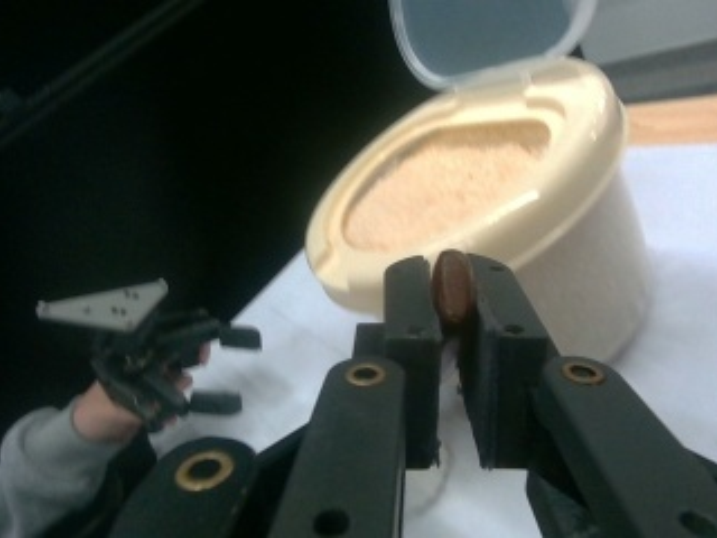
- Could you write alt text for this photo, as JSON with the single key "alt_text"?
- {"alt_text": "A black gripper holds a small brown object in front of an open cream tub, with another hand-held gripper at the left."}
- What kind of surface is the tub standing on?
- A white surface
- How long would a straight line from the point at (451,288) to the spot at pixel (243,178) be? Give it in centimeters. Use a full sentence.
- The actual distance between the point at (451,288) and the spot at pixel (243,178) is close to 120 cm.
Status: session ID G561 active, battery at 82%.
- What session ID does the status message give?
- The session ID is G561.
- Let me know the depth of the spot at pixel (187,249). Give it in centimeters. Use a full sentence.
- The spot at pixel (187,249) appears at a camera distance of 121 cm.
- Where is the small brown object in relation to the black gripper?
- Between its fingers
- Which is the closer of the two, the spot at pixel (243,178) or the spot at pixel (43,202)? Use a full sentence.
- Of the two, the spot at pixel (243,178) and the spot at pixel (43,202), the one nearest the camera is the spot at pixel (43,202).
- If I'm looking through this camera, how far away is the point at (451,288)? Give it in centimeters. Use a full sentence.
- Relative to the camera, the point at (451,288) sits at a depth of 10 cm.
